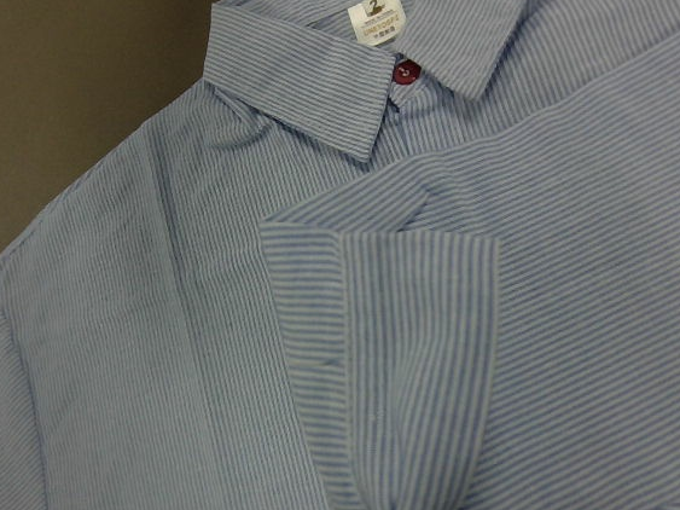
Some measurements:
<question>How far is the point at (324, 371) from me, looking through this camera? Give it in centimetres. Reply in plain English.</question>
<answer>Relative to the camera, the point at (324, 371) sits at a depth of 19.5 centimetres.</answer>
<question>How far is the point at (611, 29) from me, looking through this camera? Give it in centimetres. Reply in plain English.</question>
<answer>Relative to the camera, the point at (611, 29) sits at a depth of 23.8 centimetres.</answer>
<question>How far is the point at (367, 284) from me, looking through this camera? Give it in centimetres. Reply in plain English.</question>
<answer>Relative to the camera, the point at (367, 284) sits at a depth of 20.3 centimetres.</answer>
<question>How far is the point at (35, 277) from me, looking through this camera? Give it in centimetres. Reply in plain English.</question>
<answer>Relative to the camera, the point at (35, 277) sits at a depth of 32.6 centimetres.</answer>
